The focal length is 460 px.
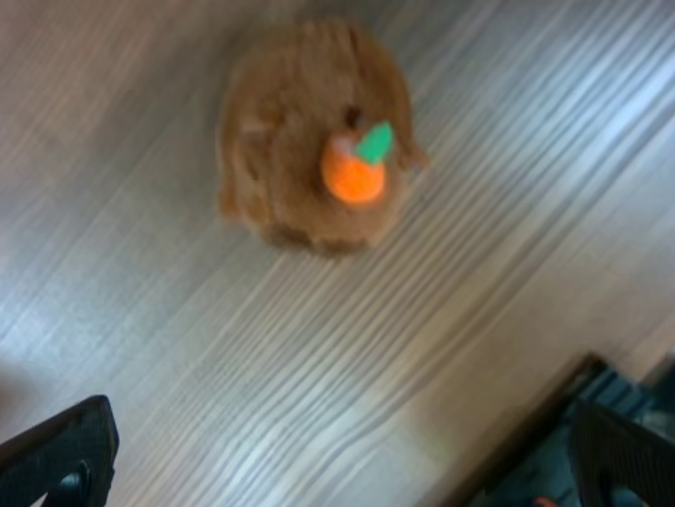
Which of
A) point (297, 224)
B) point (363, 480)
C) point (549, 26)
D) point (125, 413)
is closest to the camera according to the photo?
point (297, 224)

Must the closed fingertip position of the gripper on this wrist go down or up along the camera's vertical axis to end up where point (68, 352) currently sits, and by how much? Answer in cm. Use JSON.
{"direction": "down", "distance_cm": 2.5}

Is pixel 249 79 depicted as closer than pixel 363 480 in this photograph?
Yes

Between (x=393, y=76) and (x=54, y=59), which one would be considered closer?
(x=393, y=76)

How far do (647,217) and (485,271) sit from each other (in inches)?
4.57

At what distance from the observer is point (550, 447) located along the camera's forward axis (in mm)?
318

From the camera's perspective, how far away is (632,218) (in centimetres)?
29.6

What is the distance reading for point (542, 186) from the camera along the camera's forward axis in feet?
0.923

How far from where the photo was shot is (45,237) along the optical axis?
0.252 meters

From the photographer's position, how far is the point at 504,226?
0.286 m

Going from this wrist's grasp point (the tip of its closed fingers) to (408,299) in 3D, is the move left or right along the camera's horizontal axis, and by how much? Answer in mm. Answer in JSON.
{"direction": "right", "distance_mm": 44}

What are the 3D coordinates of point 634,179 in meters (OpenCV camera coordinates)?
(0.192, -0.048, 0.288)

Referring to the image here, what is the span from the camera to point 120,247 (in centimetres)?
25.9

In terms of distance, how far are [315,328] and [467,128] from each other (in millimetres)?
152

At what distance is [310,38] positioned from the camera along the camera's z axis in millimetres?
176

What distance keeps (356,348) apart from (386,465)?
101 mm

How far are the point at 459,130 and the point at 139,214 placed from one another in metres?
0.187

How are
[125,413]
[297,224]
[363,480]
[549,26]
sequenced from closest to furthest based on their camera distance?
1. [297,224]
2. [549,26]
3. [125,413]
4. [363,480]

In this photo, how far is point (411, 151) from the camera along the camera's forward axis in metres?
0.170

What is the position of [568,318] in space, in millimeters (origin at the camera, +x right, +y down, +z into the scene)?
(162, 46, 314)

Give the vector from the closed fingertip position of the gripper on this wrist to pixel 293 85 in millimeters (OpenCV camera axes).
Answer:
(-17, -94, 67)

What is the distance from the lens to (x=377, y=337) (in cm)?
29.8

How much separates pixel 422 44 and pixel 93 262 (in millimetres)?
220

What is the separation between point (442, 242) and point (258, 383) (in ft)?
0.487

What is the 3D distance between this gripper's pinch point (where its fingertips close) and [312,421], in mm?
232

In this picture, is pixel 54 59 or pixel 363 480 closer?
pixel 54 59

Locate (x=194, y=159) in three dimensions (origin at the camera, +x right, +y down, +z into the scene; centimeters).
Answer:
(-7.7, -5.1, 25.0)
